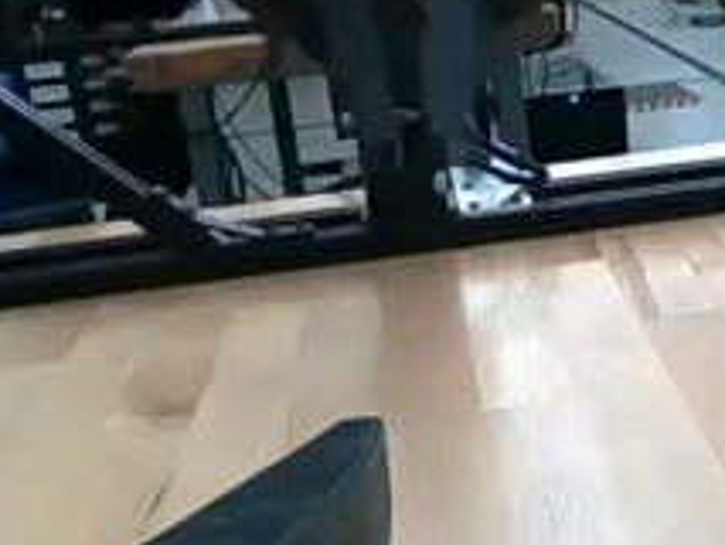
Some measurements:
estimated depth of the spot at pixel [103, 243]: 80.7 cm.
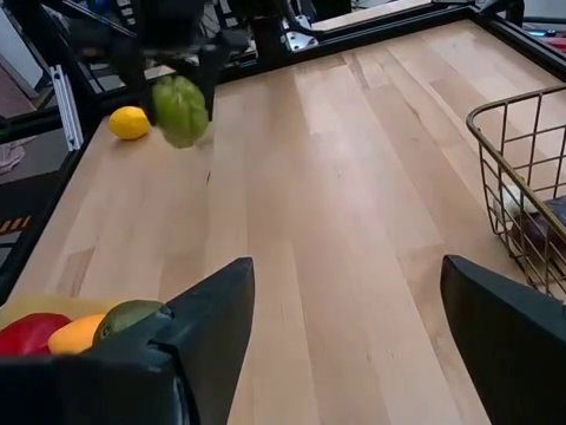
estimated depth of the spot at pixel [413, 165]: 43.0 cm.
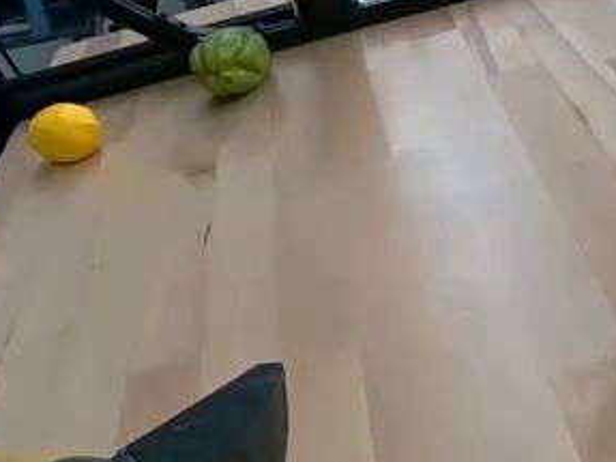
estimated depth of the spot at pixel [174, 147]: 64.3 cm.
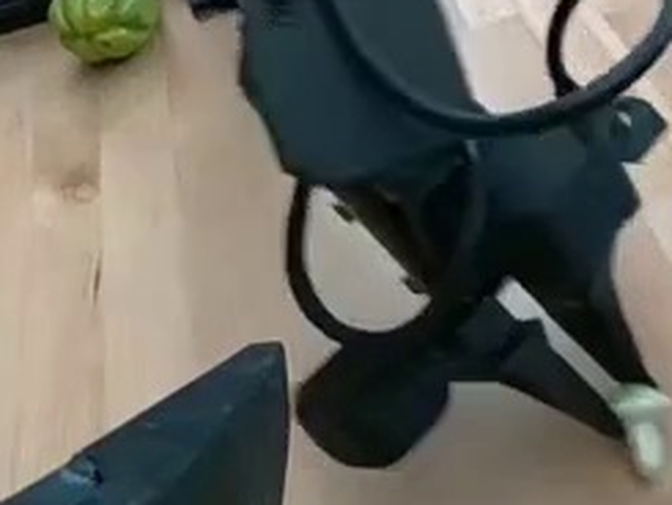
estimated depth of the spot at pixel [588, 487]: 35.9 cm.
